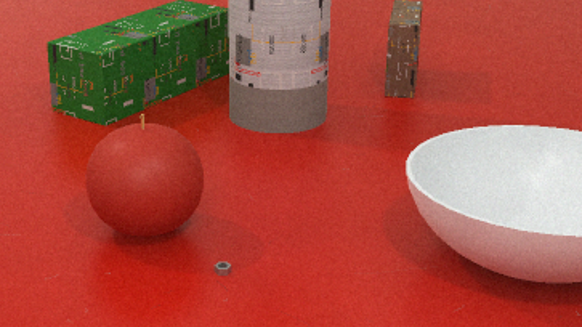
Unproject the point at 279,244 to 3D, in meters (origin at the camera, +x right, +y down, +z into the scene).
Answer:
(-0.008, 0.055, 0.713)

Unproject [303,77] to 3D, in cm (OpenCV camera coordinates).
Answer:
(1.0, -7.3, 89.2)

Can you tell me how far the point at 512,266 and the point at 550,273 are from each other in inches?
0.87

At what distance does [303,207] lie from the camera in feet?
2.522

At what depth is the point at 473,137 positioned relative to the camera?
0.763 metres

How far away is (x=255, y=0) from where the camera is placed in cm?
86.5

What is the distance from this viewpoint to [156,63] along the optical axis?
0.953m

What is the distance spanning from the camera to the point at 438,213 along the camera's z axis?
0.650m

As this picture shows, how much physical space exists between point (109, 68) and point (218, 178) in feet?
0.540

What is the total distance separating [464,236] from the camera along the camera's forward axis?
641mm

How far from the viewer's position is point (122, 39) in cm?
93.1

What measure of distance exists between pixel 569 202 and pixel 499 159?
0.187 feet

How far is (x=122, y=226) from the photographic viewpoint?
69.3 cm
